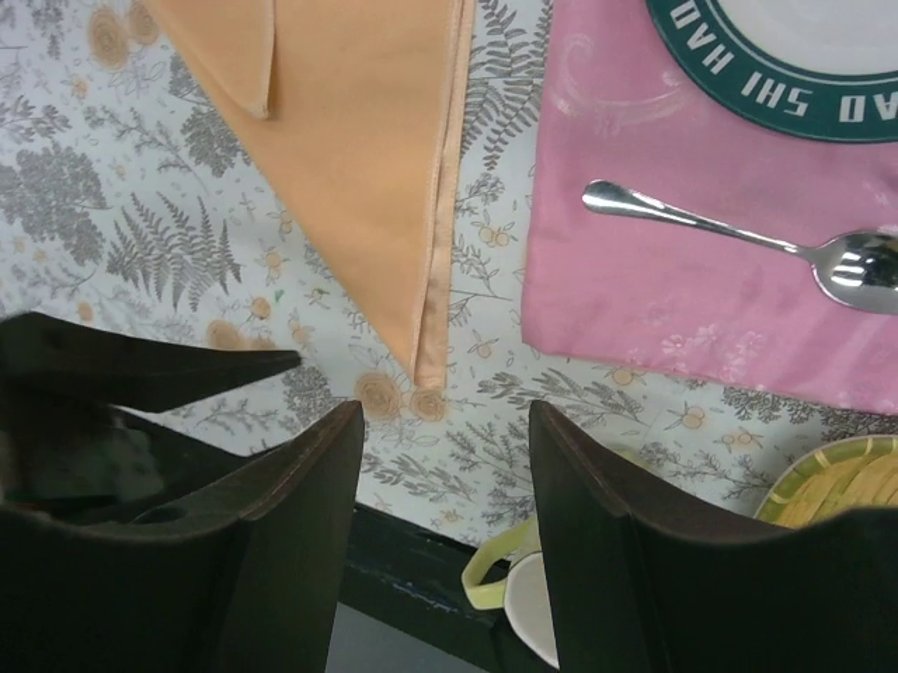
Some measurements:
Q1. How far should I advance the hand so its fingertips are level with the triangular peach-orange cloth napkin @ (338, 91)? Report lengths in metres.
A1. Approx. 0.256 meters.

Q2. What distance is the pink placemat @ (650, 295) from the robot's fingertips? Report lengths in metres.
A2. The gap is 0.197 meters.

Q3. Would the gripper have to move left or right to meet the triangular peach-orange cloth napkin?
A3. Hmm, left.

